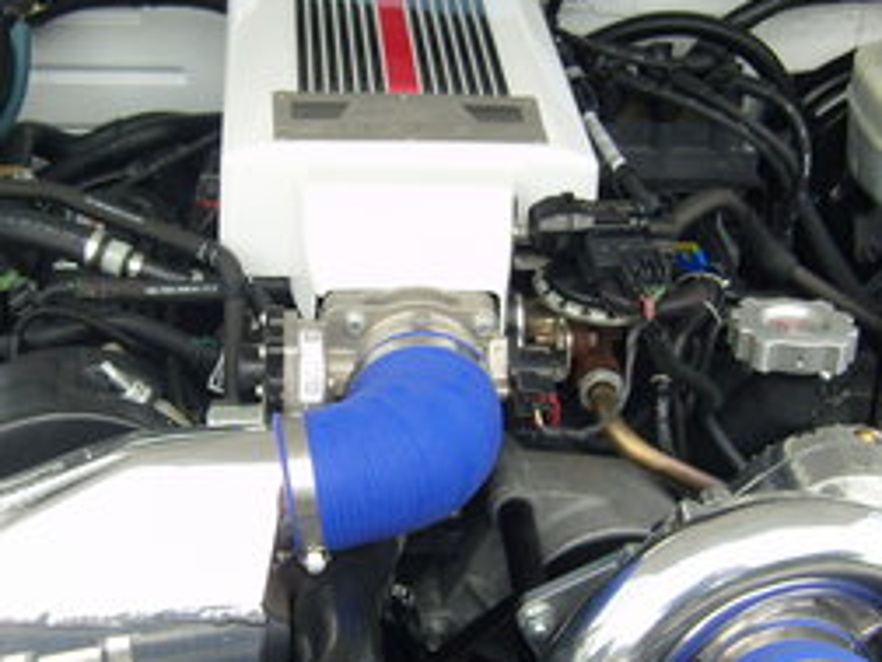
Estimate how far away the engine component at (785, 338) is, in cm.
127.5
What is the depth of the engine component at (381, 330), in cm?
132.2
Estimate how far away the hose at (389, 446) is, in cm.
121.5
